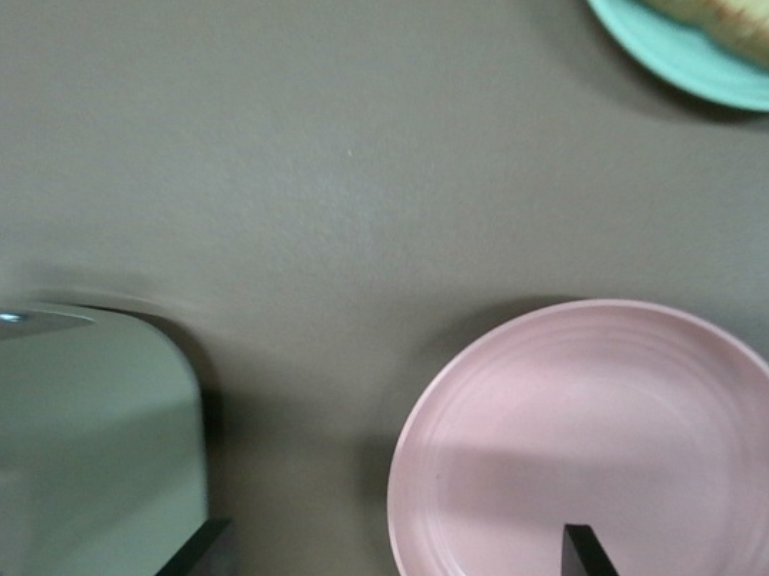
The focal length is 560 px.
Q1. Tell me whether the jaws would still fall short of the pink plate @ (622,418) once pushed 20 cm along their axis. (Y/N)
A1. N.

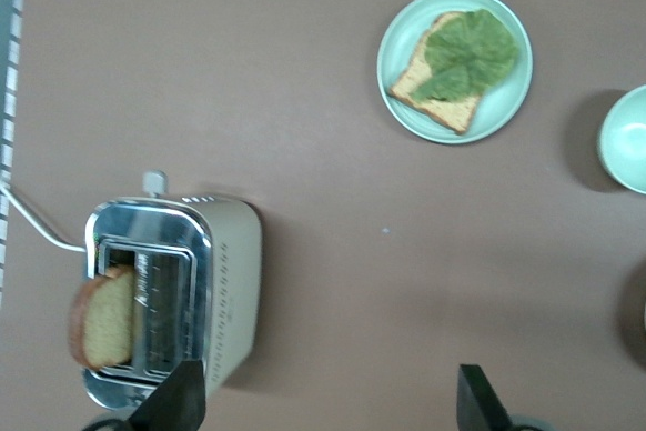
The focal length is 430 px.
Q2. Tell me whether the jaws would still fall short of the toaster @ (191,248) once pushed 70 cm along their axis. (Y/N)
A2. N.

